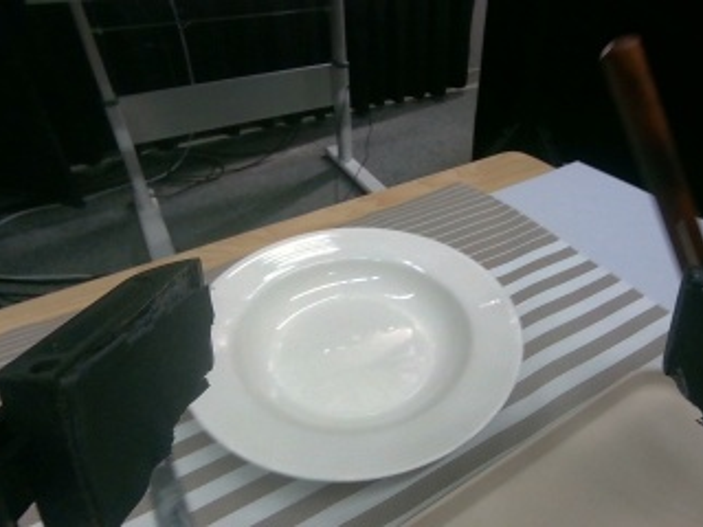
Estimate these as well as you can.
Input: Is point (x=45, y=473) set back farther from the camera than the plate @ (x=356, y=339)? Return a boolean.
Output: False
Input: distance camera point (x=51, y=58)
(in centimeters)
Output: 167.3 cm
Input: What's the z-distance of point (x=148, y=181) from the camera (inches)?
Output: 73.4 in
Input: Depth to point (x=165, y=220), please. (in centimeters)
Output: 165.7 cm
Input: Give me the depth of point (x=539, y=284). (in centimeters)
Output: 37.7 cm
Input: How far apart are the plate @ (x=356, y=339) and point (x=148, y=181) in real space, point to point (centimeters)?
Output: 175.2 cm
